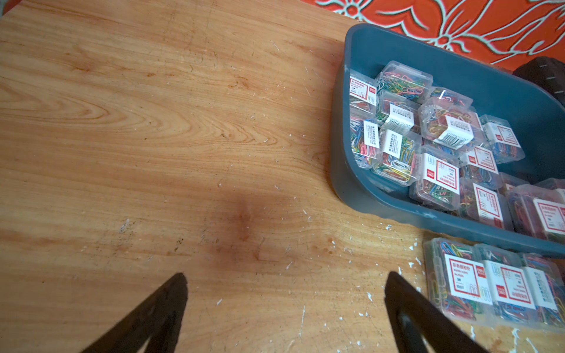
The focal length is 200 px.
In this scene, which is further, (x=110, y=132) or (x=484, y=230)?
(x=110, y=132)

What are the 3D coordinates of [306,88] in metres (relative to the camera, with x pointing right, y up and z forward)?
(0.030, 0.114, 0.293)

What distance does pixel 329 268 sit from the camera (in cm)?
19.7

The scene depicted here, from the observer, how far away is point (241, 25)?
1.049 ft

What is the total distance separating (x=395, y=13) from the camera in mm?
424

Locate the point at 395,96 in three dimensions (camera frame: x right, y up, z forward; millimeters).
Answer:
(158, 101, 287)

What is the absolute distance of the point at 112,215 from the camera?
0.176 metres

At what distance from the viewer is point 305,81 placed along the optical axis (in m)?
0.298

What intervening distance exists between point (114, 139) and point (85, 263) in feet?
0.362

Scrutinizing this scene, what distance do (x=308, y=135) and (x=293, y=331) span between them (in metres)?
0.195

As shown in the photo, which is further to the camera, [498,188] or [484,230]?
[498,188]

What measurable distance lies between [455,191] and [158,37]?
0.426 metres

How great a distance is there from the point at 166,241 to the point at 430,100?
342mm

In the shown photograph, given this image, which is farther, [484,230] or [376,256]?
[376,256]

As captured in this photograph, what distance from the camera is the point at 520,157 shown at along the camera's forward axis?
11.69 inches

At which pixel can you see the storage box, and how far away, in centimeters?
(345, 159), 17.2 centimeters

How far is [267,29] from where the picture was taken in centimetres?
32.9

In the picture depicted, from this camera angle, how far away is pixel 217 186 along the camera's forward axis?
0.678ft
